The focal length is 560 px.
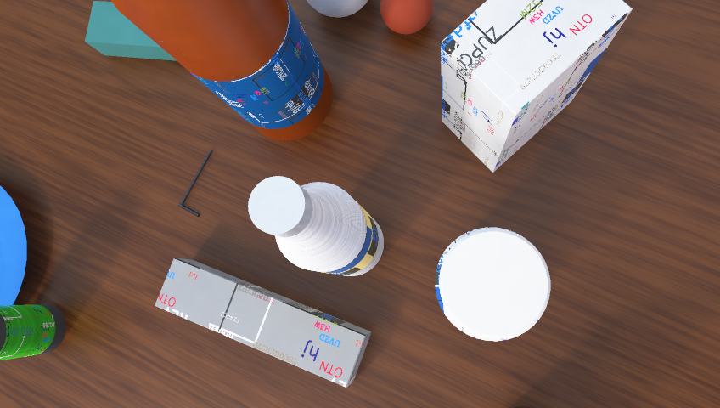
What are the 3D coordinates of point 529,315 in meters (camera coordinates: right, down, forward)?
(0.103, 0.068, 0.339)

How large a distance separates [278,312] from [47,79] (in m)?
0.359

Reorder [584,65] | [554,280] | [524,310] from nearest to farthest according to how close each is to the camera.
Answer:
[524,310] < [584,65] < [554,280]

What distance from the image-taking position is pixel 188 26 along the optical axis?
30.7 cm

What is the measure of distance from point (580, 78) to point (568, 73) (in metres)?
0.071

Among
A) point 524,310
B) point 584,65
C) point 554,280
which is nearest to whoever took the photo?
point 524,310

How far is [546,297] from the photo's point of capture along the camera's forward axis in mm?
339

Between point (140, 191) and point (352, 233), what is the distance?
0.284 meters

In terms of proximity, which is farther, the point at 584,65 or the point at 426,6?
the point at 426,6

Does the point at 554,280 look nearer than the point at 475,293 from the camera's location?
No

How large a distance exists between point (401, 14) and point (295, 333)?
0.290 metres

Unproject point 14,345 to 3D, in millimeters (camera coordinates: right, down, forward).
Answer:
(-295, 121, 478)

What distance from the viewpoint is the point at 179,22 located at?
0.304 m

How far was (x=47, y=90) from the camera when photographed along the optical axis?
1.914 ft

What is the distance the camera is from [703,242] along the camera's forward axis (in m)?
0.466

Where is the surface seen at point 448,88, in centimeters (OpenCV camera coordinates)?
(6.6, -8.5, 41.4)

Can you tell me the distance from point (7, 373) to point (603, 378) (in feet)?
1.799

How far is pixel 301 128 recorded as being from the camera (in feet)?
1.680

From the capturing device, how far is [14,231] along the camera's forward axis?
21.54 inches

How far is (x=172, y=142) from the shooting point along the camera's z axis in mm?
553

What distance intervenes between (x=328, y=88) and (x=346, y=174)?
0.081 m

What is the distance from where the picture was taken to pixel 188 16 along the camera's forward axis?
30.2cm
